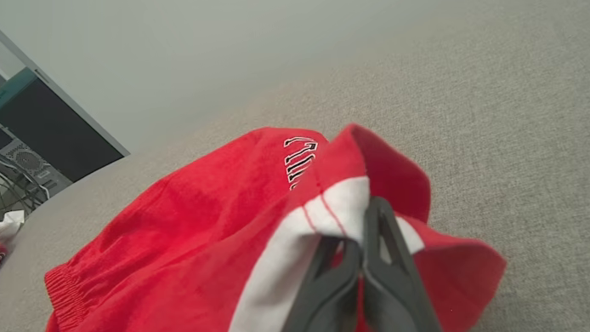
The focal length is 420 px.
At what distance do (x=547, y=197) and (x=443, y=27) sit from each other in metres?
0.22

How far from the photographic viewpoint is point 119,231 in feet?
1.03

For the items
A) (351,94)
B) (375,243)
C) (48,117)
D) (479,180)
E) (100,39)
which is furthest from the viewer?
(48,117)

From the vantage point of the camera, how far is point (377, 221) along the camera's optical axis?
9.2cm

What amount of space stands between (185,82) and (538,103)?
73.2 cm

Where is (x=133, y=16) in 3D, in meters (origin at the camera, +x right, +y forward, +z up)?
(-0.280, 0.785, 0.260)

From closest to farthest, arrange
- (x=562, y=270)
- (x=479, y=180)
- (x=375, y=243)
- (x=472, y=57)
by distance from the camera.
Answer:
(x=375, y=243), (x=562, y=270), (x=479, y=180), (x=472, y=57)

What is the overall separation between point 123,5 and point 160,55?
0.326 ft

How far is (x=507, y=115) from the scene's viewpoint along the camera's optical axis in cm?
22.1

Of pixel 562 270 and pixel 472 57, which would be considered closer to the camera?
pixel 562 270

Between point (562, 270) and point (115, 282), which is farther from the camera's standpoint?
point (115, 282)

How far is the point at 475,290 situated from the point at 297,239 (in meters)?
0.08

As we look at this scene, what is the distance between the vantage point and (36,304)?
38.6 centimetres

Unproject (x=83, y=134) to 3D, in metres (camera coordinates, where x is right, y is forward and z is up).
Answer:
(-0.800, 1.735, 0.116)

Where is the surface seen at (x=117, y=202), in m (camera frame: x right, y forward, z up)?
(-0.178, 0.455, -0.037)

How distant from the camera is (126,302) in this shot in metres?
0.25

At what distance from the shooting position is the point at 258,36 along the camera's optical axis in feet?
2.47

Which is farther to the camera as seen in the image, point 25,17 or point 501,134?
point 25,17

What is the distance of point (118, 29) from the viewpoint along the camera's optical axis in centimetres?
80.8

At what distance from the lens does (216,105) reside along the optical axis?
2.845 feet

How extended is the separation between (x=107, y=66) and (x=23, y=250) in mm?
454

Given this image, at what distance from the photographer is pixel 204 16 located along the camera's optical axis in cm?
75.3

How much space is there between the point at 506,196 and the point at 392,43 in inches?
9.11
